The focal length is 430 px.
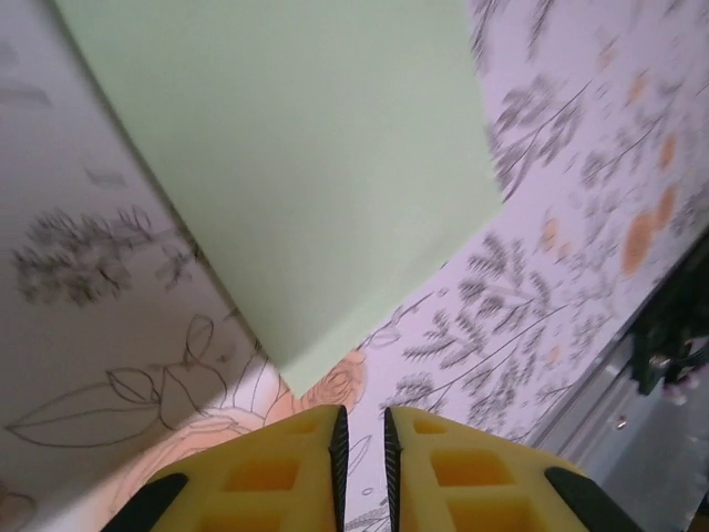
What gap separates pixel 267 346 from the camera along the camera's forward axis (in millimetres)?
108

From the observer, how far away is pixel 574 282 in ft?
0.693

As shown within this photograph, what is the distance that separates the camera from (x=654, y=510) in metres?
0.475

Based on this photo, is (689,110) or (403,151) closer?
(403,151)

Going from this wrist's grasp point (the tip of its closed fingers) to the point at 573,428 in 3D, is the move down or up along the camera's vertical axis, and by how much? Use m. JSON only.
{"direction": "down", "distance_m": 0.063}

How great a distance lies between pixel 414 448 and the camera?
0.230 feet

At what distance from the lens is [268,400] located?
0.112m

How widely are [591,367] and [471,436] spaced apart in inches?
8.53

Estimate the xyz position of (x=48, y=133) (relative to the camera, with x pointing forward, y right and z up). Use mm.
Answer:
(71, -52, 22)

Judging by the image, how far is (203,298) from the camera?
95 millimetres

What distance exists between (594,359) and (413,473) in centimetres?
23.3

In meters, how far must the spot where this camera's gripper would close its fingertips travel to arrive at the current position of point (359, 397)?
0.040

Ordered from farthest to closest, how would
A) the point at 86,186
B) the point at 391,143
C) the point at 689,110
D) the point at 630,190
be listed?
1. the point at 689,110
2. the point at 630,190
3. the point at 391,143
4. the point at 86,186

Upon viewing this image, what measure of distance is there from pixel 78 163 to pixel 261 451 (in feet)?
0.193

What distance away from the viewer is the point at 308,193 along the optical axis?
10.5 cm

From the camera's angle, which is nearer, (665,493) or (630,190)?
(630,190)

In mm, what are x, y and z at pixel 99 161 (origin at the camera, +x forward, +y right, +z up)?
(77, -46, 19)

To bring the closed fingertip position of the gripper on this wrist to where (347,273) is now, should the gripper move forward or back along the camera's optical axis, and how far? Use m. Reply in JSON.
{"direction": "forward", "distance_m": 0.025}

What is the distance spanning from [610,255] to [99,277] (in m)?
0.241

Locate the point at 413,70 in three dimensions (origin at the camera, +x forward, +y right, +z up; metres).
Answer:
(0.117, 0.015, 0.053)

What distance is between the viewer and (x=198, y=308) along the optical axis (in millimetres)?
95

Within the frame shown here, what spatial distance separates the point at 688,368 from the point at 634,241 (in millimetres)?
218

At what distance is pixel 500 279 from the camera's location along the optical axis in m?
0.168

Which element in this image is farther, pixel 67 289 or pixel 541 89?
pixel 541 89

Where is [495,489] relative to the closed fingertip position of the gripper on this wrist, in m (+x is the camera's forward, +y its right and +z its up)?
(-0.035, 0.017, 0.004)

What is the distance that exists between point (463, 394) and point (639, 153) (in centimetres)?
16.3

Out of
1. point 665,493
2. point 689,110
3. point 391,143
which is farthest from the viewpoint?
point 665,493
